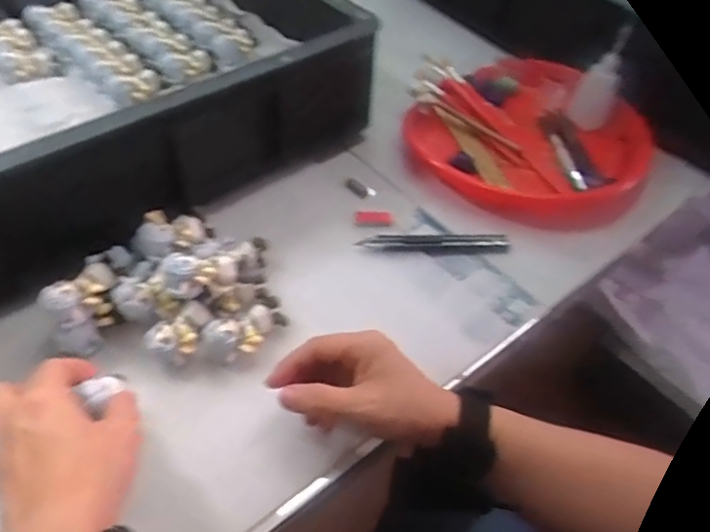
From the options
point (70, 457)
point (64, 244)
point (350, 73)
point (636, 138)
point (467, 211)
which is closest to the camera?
point (70, 457)

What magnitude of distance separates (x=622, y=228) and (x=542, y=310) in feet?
0.47

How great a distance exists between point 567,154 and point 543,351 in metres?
0.21

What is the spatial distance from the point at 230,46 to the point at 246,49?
0.056 feet

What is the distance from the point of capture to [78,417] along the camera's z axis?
30.4cm

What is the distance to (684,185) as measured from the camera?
61.2 centimetres

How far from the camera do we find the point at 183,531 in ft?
1.19

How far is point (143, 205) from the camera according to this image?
0.50 m

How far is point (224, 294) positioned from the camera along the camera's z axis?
461 millimetres

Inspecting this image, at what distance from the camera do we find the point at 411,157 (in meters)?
0.60

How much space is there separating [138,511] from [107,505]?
0.300 feet

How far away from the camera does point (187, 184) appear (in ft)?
1.70

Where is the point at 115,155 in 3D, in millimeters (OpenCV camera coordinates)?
(-187, -87, 468)

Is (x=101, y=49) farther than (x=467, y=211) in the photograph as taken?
Yes

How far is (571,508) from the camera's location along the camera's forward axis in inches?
16.18

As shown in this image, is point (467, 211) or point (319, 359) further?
point (467, 211)

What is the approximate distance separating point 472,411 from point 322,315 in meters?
0.15

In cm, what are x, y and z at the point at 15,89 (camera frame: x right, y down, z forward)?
(-34.6, -18.0, 61.0)

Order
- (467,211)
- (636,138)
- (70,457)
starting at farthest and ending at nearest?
(636,138), (467,211), (70,457)

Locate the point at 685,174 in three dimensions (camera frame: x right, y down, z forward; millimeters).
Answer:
(345, -95, 626)

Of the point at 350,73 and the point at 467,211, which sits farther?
the point at 467,211

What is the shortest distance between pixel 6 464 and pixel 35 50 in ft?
1.77

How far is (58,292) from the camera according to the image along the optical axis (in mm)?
419
